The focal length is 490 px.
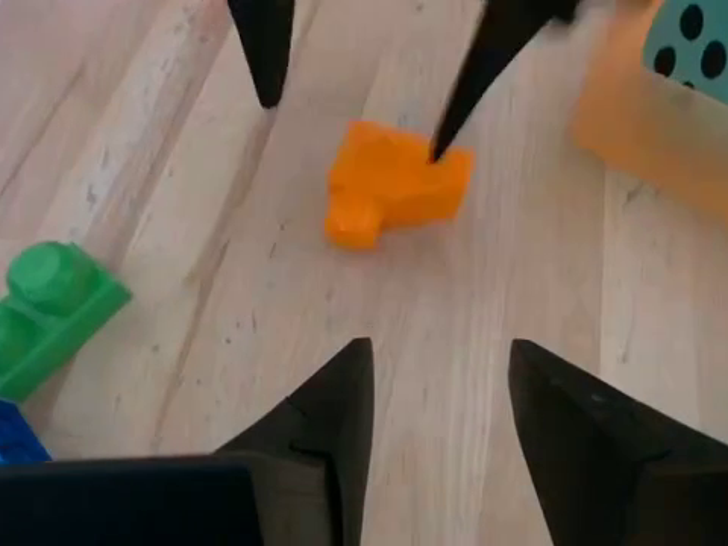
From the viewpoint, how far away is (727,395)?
211 mm

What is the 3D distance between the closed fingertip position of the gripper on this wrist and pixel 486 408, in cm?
11.6

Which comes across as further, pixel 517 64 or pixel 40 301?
pixel 517 64

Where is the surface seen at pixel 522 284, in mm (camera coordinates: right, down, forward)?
(77, 6, 234)

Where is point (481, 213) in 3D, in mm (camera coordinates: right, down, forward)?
(61, -31, 251)

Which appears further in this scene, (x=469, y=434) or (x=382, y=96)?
(x=382, y=96)

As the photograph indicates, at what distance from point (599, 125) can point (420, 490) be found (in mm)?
201

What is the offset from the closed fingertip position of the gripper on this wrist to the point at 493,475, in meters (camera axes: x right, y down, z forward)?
(0.035, 0.065, 0.092)

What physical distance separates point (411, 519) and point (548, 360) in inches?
5.22

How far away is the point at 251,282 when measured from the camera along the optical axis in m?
0.24

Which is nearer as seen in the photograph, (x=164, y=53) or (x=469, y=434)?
(x=469, y=434)

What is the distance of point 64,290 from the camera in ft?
0.68

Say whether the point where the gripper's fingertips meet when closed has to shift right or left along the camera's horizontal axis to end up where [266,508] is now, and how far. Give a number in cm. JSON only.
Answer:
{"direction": "left", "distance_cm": 2.7}

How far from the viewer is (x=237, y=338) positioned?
22.6 centimetres

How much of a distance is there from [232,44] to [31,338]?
19.5cm

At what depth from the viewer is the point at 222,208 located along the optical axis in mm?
253

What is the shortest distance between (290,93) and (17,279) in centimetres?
16.3

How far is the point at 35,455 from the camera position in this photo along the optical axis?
0.20 meters

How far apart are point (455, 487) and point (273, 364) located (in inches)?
3.68

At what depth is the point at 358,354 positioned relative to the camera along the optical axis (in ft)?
0.32

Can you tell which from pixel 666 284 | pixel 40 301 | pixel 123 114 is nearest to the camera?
pixel 40 301

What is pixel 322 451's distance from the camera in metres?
0.06

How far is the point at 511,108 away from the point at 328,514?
26.6 cm

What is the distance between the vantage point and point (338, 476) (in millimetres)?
67

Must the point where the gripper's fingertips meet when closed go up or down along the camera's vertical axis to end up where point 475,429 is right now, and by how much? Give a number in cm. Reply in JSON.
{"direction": "down", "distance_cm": 4.8}

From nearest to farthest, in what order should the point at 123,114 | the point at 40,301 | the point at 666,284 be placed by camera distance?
the point at 40,301 → the point at 666,284 → the point at 123,114

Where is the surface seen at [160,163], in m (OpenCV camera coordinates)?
(-0.106, -0.057, 0.265)
